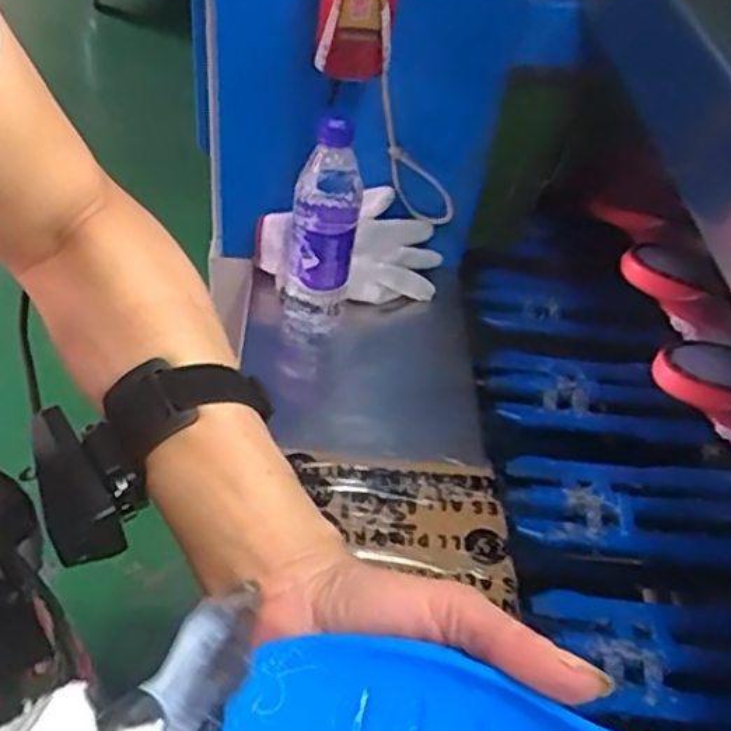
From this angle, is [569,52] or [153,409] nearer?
[153,409]

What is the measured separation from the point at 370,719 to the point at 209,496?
10.4 centimetres

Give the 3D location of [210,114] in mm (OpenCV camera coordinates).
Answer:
(-164, -266, 826)

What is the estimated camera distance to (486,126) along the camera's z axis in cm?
85.3

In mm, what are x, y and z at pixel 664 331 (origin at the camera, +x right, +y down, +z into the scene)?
(305, -38, 893)

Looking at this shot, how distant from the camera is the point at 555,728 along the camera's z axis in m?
0.238

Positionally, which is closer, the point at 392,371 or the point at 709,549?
the point at 709,549

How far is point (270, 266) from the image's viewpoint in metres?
0.861

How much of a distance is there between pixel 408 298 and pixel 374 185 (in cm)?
12.8

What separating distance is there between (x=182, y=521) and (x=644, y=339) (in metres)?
0.689

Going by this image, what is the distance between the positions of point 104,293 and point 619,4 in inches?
19.40

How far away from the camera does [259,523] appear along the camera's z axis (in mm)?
311

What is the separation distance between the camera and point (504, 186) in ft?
3.065

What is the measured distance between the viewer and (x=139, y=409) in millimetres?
332

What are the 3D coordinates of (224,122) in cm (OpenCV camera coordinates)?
(-14.7, -25.4, 81.8)

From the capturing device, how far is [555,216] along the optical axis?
3.095 ft

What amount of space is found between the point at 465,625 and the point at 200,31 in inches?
27.86

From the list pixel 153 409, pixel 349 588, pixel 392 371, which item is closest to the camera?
pixel 349 588

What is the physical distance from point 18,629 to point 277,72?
573 mm

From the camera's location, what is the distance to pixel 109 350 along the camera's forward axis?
349mm

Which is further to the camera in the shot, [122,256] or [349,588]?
[122,256]

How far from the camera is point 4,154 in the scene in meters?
0.297

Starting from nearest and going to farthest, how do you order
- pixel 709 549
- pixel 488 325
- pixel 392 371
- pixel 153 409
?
1. pixel 153 409
2. pixel 709 549
3. pixel 392 371
4. pixel 488 325
